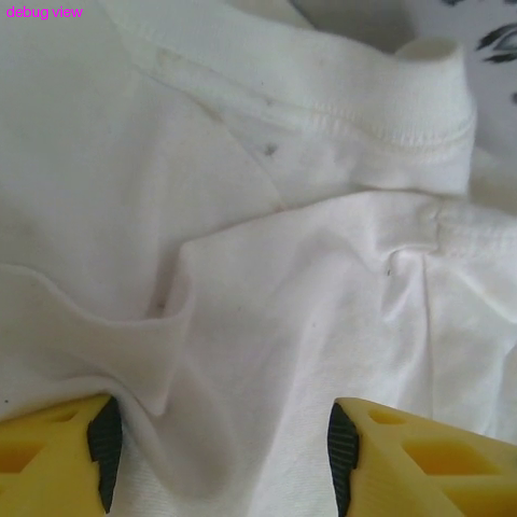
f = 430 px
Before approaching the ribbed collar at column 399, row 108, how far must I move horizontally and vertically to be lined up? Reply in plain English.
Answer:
1.9 in to the right and 2.3 in up in the gripper's own frame.
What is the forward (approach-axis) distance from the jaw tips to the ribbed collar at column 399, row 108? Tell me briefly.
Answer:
Approx. 2.1 in.
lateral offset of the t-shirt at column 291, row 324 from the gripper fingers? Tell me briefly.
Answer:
Looks like 0.8 in to the right.
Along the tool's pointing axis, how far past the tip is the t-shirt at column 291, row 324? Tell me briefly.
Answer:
Looks like 1.3 in.
